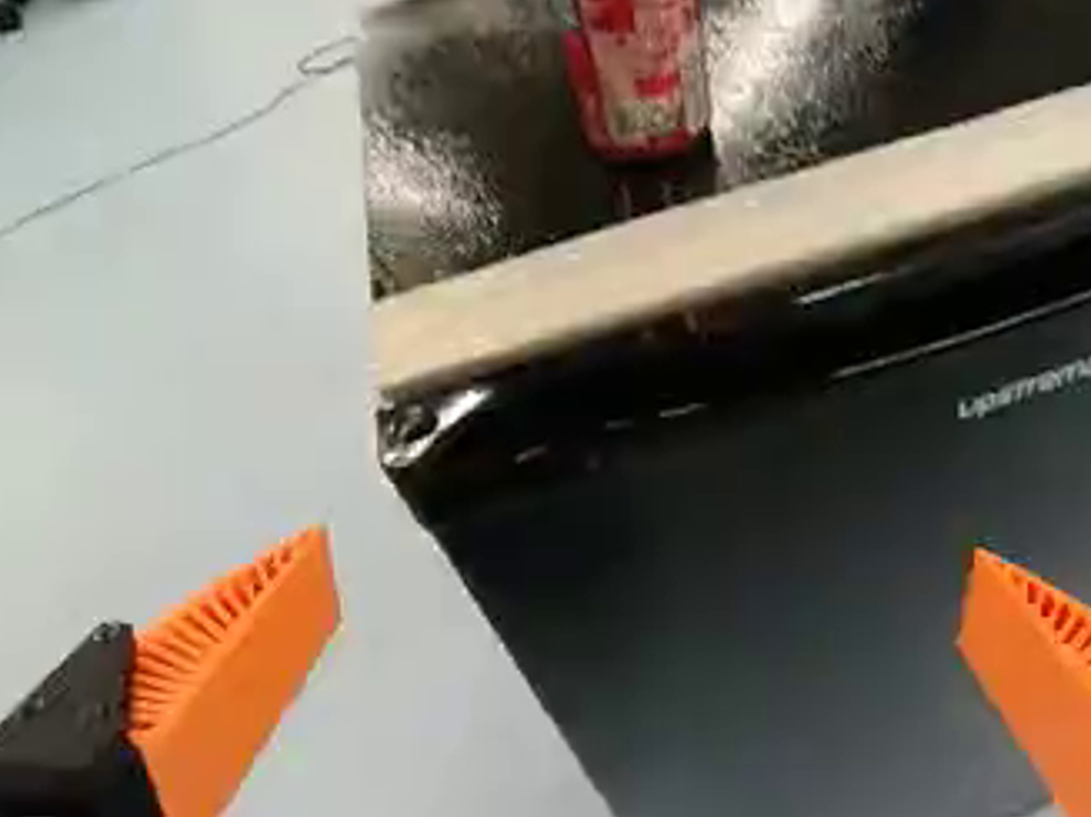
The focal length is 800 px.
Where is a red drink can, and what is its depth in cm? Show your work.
Position in the image: (628, 15)
Opposite edges: (571, 28), (698, 1)
Span in the image = sqrt((698 - 571)^2 + (28 - 1)^2) = 130 px
Physical span ≈ 5.2 cm
Distance from the camera = focal length * physical span / span in the image = 800 * 5.2 / 130 = 32.0 cm
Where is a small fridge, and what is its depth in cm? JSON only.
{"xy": [859, 585], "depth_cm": 37.9}
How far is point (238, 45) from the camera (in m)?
2.813
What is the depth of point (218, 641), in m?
0.137
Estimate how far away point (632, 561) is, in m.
0.314
